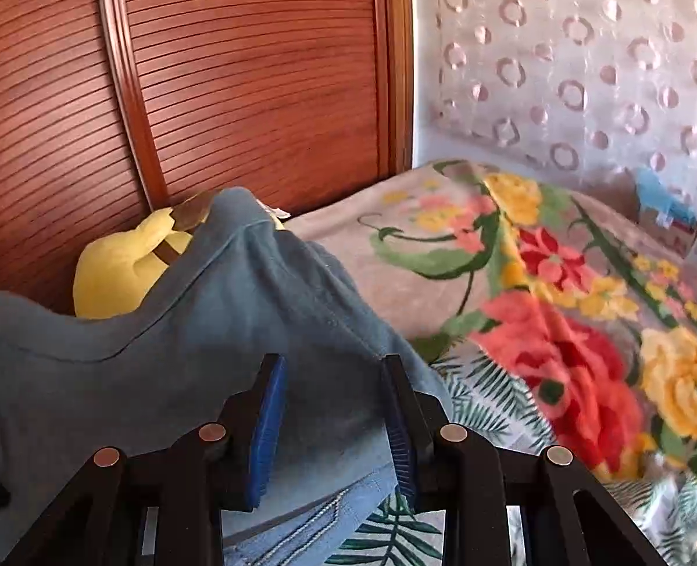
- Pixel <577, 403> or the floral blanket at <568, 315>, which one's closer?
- pixel <577, 403>
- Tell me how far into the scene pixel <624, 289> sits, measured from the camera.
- ~656 mm
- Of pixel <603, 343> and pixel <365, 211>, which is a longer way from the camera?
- pixel <365, 211>
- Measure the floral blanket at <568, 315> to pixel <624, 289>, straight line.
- ~214 mm
